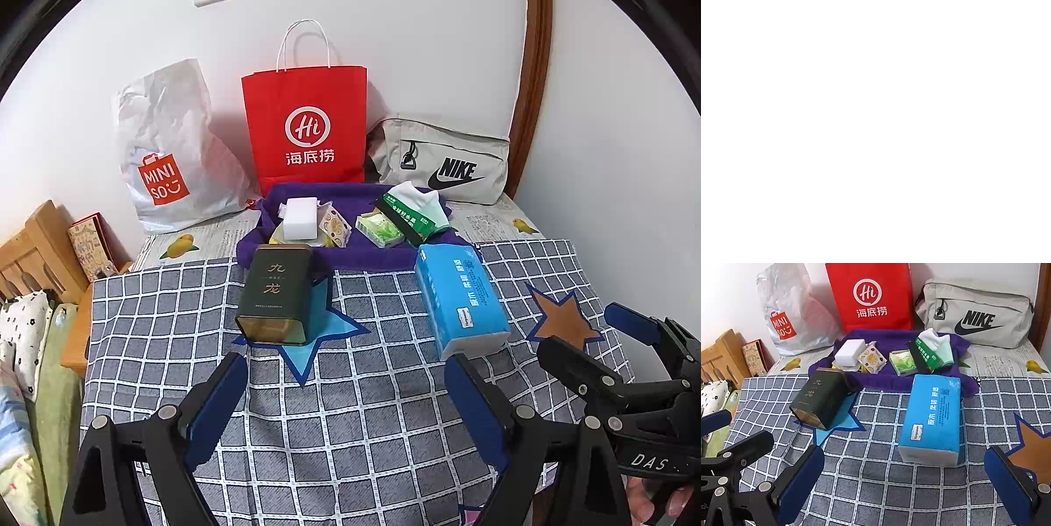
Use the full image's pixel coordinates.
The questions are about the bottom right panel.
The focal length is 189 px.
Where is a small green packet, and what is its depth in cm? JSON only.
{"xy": [902, 362], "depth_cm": 44.0}
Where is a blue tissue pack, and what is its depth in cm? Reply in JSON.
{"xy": [932, 418], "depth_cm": 28.1}
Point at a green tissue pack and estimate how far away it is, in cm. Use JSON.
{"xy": [931, 351], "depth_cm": 43.4}
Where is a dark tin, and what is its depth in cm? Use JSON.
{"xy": [818, 397], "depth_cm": 33.6}
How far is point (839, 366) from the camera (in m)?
0.443
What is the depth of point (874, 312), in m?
0.527
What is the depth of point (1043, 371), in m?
0.421
